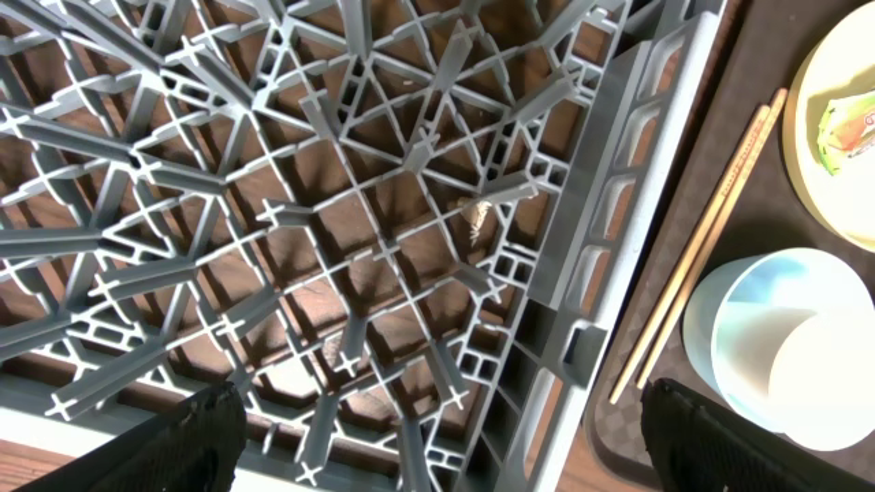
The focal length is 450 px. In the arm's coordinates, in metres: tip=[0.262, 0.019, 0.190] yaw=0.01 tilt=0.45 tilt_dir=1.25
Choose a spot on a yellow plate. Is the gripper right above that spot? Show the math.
Yellow plate: at (837, 70)
Spot straight below the gripper: (390, 287)
Offset right in the picture ≈ 0.316 m
Offset up in the picture ≈ 0.157 m
Picture right, in the arm's axes = (cos(yaw), sin(yaw)) = (cos(0.01), sin(0.01)) = (1.000, 0.010)
Picture up, in the arm's axes = (-sin(yaw), cos(yaw)) = (-0.010, 1.000)
Move = offset right × picture right + offset up × picture up = 0.316 × (1.000, 0.010) + 0.157 × (-0.010, 1.000) = (0.314, 0.160) m
New position = tip + move = (0.262, 0.019) + (0.314, 0.160) = (0.576, 0.179) m
Distance to move = √(0.314² + 0.160²) = 0.352 m
Lined up (within 0.02 m)? 0.352 ≥ 0.02, so no
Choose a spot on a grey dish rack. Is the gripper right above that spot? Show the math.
Grey dish rack: at (566, 274)
Spot straight below the gripper: (390, 287)
Offset right in the picture ≈ 0.098 m
Offset up in the picture ≈ 0.014 m
Picture right, in the arm's axes = (cos(yaw), sin(yaw)) = (cos(0.01), sin(0.01)) = (1.000, 0.010)
Picture up, in the arm's axes = (-sin(yaw), cos(yaw)) = (-0.010, 1.000)
Move = offset right × picture right + offset up × picture up = 0.098 × (1.000, 0.010) + 0.014 × (-0.010, 1.000) = (0.098, 0.015) m
New position = tip + move = (0.262, 0.019) + (0.098, 0.015) = (0.360, 0.034) m
Distance to move = √(0.098² + 0.015²) = 0.099 m
Lined up (within 0.02 m)? 0.099 ≥ 0.02, so no
